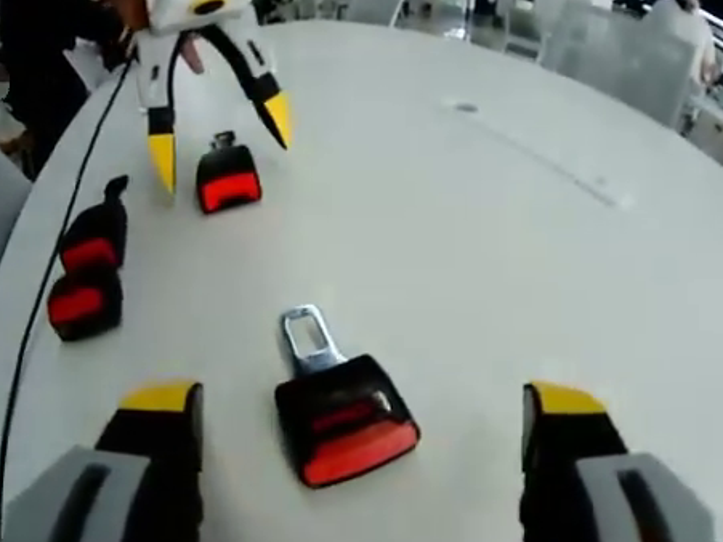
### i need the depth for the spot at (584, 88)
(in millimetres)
About 619 mm from the camera.

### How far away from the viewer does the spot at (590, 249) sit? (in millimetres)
About 221 mm.

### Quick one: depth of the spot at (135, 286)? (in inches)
About 7.5 in from the camera.

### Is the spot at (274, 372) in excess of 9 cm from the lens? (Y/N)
Y.

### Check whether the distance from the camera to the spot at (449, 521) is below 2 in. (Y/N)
N.

